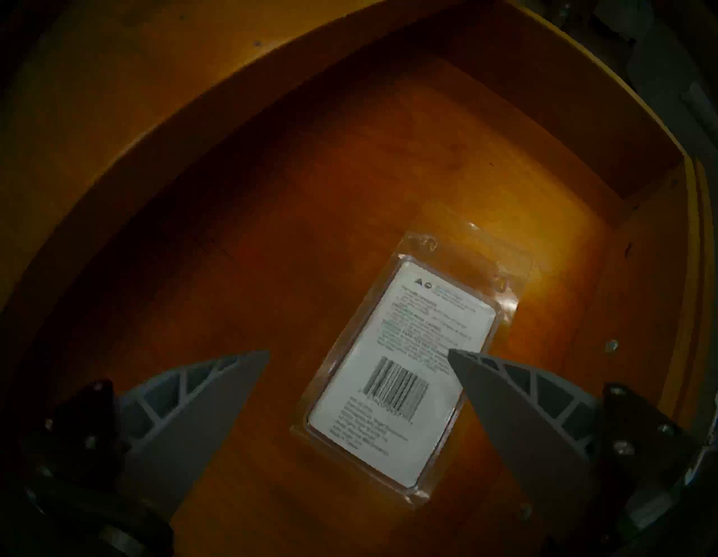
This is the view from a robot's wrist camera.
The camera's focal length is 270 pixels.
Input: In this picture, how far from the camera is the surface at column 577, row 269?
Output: 17.4 cm
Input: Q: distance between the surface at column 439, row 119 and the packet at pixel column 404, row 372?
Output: 18.5 cm
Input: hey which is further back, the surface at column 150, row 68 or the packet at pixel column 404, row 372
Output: the packet at pixel column 404, row 372
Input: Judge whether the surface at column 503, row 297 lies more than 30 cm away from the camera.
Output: no
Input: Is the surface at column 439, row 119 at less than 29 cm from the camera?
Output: yes
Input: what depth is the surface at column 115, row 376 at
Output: 12.8 cm
